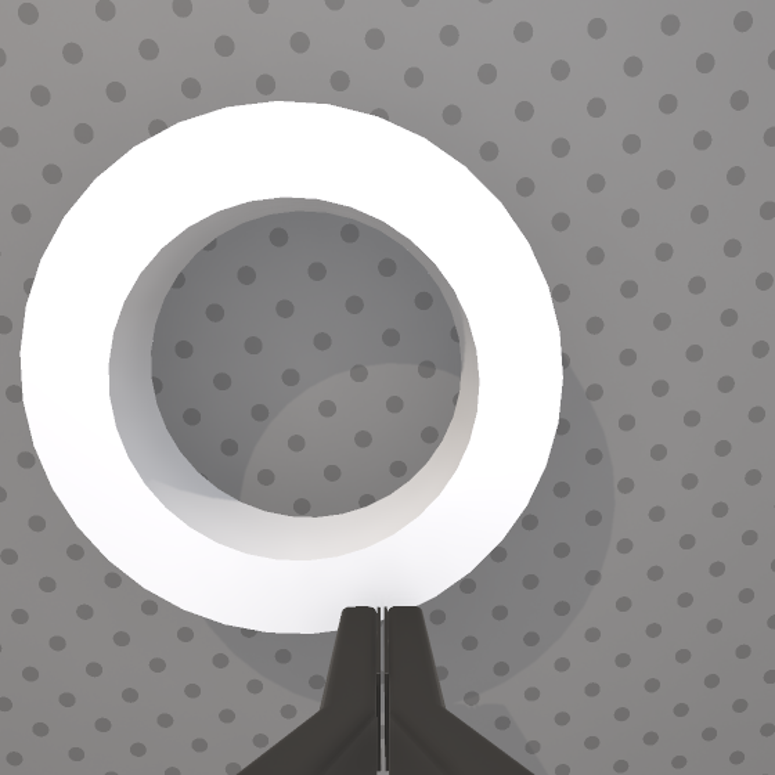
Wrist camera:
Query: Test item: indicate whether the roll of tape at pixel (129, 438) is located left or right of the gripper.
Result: Easy: left.
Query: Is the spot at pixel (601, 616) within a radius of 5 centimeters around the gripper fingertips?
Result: No.
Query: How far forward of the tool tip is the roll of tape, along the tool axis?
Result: 0.7 centimeters ahead.
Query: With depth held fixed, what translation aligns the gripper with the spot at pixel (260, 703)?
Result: Shift 3.3 centimeters left and 3.5 centimeters down.
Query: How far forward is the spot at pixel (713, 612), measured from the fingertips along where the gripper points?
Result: Something like 3.0 centimeters.
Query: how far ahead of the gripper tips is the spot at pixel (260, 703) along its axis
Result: 2.7 centimeters along the approach axis.
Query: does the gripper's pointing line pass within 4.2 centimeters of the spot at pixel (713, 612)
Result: No.
